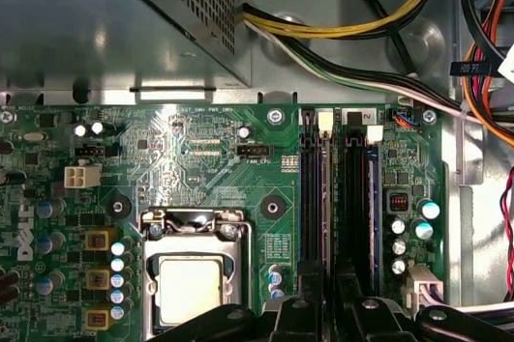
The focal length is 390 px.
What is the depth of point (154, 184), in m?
0.18
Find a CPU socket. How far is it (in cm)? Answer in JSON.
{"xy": [198, 254], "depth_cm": 17.7}
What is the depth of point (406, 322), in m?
0.10
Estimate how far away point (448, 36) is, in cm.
19.2
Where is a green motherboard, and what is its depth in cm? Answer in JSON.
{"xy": [82, 170], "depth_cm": 17.7}
